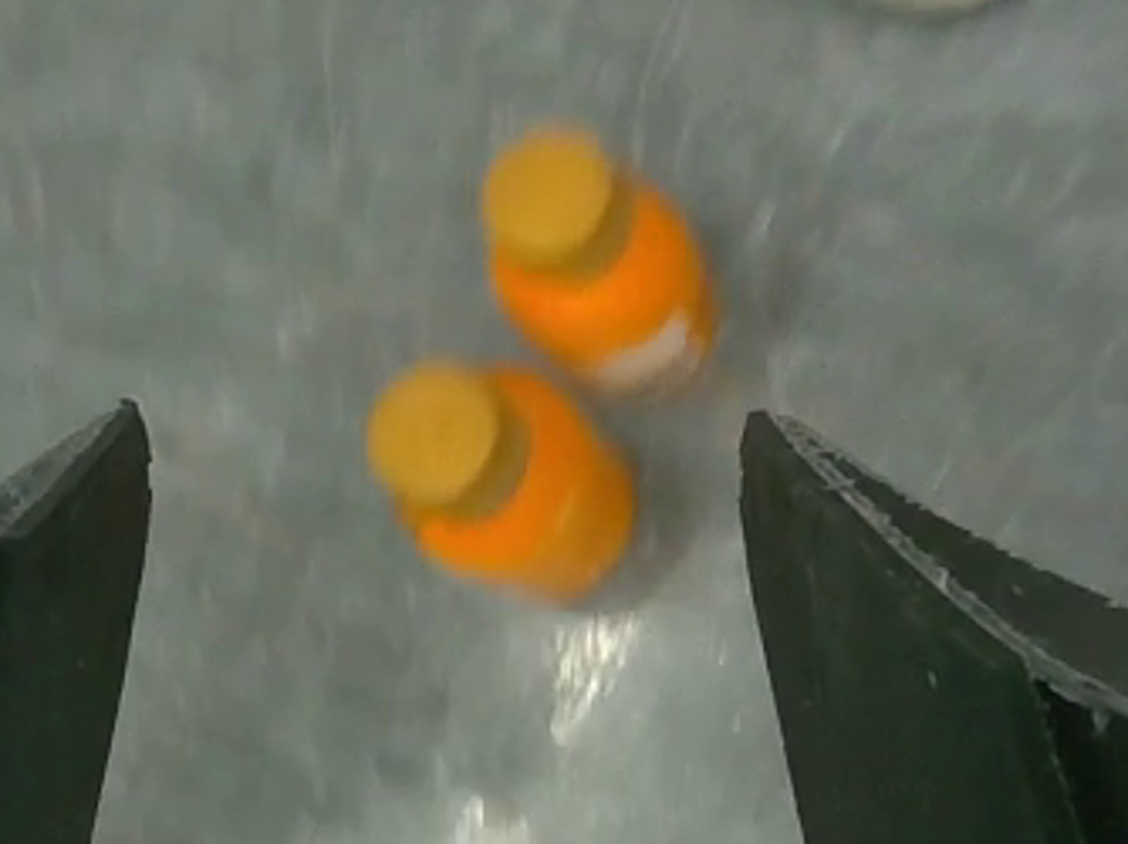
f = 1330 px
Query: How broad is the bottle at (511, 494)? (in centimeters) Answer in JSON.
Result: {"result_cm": 6.1}
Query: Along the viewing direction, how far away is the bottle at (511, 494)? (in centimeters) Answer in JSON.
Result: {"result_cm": 36.8}
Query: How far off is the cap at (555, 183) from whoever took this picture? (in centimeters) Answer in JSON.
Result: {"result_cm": 37.1}
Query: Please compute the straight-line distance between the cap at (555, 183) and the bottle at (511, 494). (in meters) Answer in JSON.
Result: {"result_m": 0.087}
